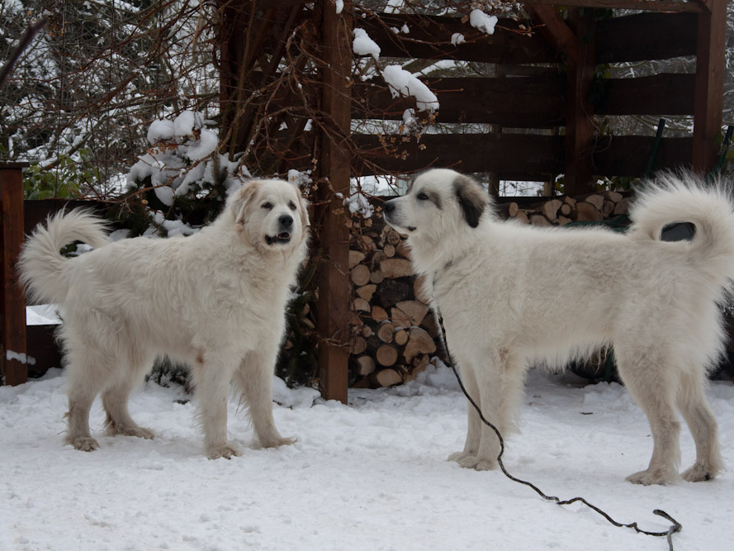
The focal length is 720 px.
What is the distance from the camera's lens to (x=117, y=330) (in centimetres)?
438

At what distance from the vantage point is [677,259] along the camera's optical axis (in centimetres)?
385

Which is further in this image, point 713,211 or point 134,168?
point 134,168

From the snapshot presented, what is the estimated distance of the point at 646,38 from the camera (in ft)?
24.4

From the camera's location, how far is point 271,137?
613 centimetres

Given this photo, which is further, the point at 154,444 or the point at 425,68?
the point at 425,68

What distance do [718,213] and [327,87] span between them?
310cm

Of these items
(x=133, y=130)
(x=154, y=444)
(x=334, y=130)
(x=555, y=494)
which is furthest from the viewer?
(x=133, y=130)

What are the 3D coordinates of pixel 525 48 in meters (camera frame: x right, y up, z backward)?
(1.77, 2.54, -8.00)

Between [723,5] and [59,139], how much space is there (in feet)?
31.4

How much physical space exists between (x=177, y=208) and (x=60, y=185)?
2711mm

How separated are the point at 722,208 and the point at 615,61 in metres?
4.51

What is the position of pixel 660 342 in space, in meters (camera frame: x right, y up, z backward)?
(1.55, -0.35, -3.77)

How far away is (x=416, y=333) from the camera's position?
22.2 ft

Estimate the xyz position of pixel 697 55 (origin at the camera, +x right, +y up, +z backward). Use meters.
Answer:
(3.03, 2.01, -6.55)

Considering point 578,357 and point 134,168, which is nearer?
point 578,357

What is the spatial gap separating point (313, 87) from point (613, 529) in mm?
4091

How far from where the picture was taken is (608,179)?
8501 mm

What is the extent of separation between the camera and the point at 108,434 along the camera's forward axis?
4.71m

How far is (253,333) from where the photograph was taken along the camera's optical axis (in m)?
4.26

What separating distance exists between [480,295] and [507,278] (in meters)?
0.18

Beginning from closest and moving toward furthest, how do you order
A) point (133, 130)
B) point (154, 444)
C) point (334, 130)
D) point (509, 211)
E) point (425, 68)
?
point (154, 444), point (334, 130), point (509, 211), point (133, 130), point (425, 68)

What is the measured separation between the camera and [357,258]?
6.47 meters
